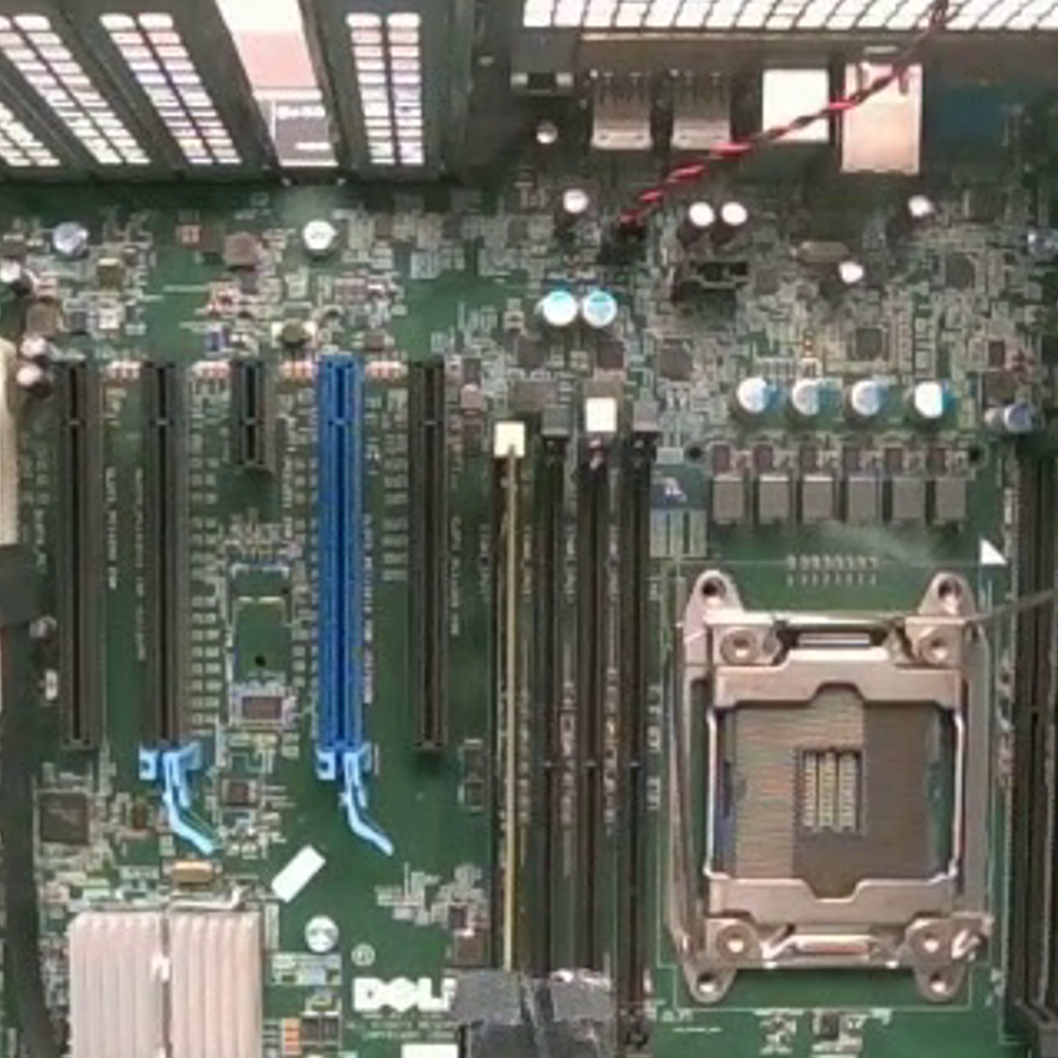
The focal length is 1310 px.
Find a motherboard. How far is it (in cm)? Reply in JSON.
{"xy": [529, 562], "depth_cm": 30.8}
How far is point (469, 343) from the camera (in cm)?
30.8
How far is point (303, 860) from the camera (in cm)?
31.2
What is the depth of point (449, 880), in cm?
31.3
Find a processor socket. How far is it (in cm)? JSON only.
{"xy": [830, 734], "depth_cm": 30.8}
